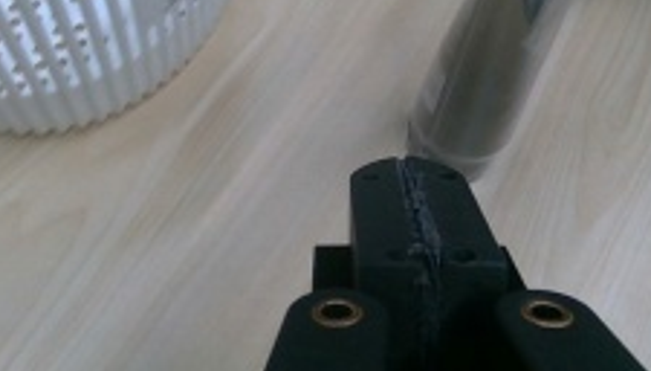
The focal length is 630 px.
<question>At which pixel can you see a tube, and how far away, in metres? If something is missing from the image, reply "None".</question>
<answer>(493,50), 0.184 m</answer>
<question>What is the Euclidean distance between the point at (30,285) and the point at (7,137)?</question>
<answer>Approx. 0.062 m</answer>
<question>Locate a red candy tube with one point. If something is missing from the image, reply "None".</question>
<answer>None</answer>
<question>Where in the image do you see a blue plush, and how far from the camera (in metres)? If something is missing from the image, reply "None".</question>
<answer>None</answer>
